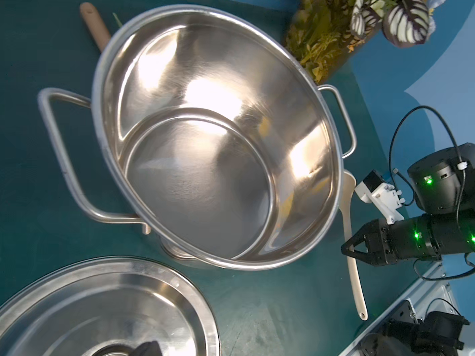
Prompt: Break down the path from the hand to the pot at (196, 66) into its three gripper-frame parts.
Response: left 3.7 in, up 4.2 in, forward 10.3 in

